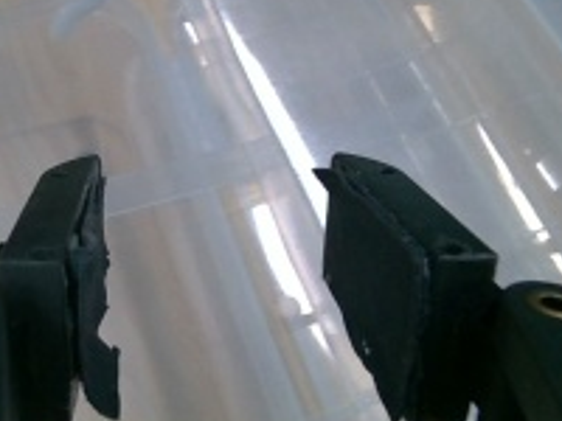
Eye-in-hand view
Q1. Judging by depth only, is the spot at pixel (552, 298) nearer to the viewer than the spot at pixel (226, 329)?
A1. Yes.

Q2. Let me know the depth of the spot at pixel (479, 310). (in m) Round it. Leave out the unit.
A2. 0.07

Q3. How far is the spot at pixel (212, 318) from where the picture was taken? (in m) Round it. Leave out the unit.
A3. 0.32

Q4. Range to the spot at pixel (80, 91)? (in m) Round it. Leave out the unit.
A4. 0.35

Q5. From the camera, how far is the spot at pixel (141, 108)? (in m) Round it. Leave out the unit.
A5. 0.36

